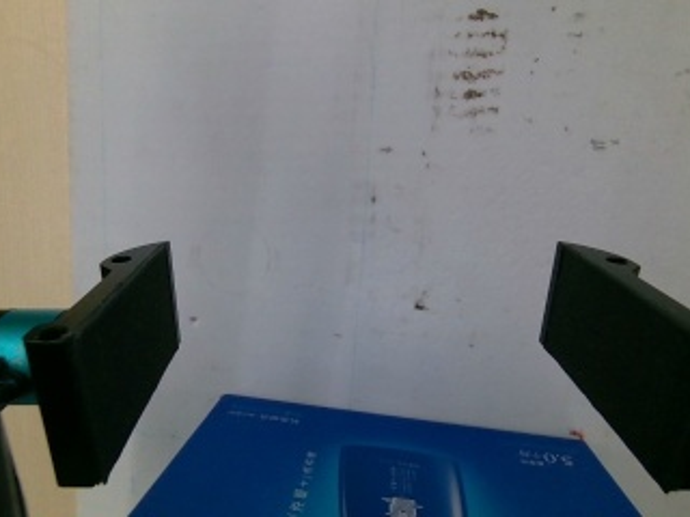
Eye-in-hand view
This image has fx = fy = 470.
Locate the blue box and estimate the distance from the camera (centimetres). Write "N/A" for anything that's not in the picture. 380,462, 26.6 cm
